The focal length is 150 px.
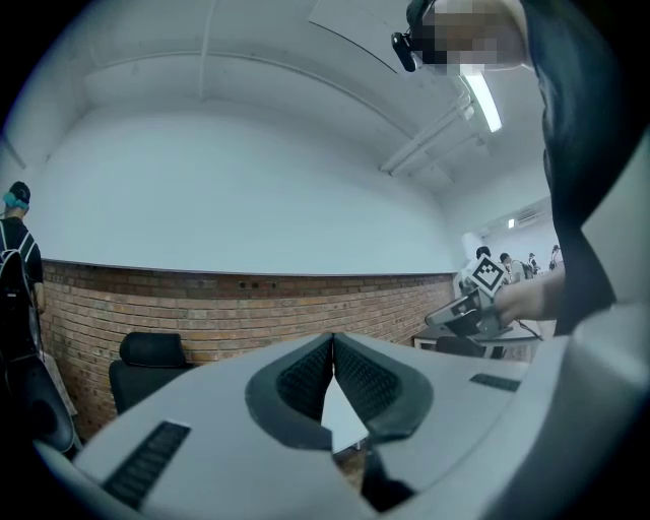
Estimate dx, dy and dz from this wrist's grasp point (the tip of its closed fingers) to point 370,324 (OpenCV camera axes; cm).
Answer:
(36.6, 51.1, 112.7)

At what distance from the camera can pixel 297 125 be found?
1269 mm

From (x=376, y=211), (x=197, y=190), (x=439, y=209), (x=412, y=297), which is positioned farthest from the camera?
(x=439, y=209)

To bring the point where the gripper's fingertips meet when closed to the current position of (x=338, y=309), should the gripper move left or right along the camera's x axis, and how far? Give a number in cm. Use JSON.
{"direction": "right", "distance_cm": 8.3}

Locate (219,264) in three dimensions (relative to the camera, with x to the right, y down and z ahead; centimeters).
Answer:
(-55.8, 2.8, 70.7)

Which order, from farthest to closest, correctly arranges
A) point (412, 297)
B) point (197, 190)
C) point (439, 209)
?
point (439, 209)
point (412, 297)
point (197, 190)

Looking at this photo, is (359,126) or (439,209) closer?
(359,126)

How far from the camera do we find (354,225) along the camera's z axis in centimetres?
125.4

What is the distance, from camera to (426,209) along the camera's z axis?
220.1 cm

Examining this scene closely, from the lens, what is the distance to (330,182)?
4.119 ft

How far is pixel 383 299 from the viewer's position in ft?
4.549

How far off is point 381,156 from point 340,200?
1.388 m

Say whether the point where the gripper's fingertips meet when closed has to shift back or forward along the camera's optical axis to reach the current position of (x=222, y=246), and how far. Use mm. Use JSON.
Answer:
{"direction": "forward", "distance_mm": 625}

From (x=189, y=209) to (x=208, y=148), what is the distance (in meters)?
0.527

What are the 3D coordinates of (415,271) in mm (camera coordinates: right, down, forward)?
(979, 137, 1545)

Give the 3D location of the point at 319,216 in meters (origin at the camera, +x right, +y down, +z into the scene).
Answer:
(-0.054, -0.311, 1.097)

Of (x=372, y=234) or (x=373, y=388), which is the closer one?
(x=373, y=388)

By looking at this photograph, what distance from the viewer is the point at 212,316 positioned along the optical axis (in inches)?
28.77

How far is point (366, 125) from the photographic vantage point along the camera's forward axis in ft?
4.937

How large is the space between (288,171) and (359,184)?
731mm

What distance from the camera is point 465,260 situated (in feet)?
7.561

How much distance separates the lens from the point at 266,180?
96.0 centimetres

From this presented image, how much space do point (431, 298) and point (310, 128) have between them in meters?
2.582

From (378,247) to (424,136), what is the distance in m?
1.556

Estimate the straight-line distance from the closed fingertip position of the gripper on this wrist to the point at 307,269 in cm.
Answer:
84.3

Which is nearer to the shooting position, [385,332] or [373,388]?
[373,388]

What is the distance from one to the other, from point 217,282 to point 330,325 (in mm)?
804
